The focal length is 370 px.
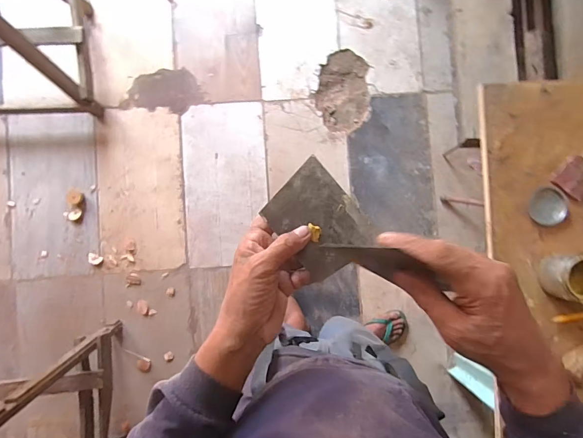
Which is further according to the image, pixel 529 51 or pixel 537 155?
pixel 529 51

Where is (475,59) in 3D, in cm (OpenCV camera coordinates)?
(58.4, -50.5, 114.5)

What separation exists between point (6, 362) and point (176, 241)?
69.0 cm

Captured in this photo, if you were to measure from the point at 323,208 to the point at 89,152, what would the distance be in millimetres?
1288

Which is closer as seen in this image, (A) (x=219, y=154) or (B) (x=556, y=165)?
(B) (x=556, y=165)

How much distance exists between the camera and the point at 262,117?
1.389m

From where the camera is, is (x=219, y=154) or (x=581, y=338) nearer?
(x=581, y=338)

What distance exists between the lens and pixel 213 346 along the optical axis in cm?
36.3

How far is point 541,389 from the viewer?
0.280 metres

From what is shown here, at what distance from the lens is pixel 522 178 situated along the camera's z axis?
1.918 ft

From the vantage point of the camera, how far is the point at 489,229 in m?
0.592

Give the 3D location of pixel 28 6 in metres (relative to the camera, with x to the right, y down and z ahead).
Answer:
(-0.935, -0.759, 1.430)

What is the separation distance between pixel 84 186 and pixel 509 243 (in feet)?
4.517

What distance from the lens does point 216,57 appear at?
1415mm

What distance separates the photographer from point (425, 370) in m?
1.306

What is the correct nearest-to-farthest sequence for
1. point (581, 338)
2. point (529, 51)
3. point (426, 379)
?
point (581, 338)
point (529, 51)
point (426, 379)

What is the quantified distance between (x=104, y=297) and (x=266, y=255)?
1.201 metres

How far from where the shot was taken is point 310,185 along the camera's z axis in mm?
416

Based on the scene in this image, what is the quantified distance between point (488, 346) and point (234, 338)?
0.225 meters

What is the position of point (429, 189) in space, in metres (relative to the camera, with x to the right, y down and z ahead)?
(0.519, -0.111, 1.352)

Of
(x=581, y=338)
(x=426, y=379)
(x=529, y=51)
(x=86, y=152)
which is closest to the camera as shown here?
(x=581, y=338)

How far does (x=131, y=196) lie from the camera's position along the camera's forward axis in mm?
1398

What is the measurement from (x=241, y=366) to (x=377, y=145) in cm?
111.5
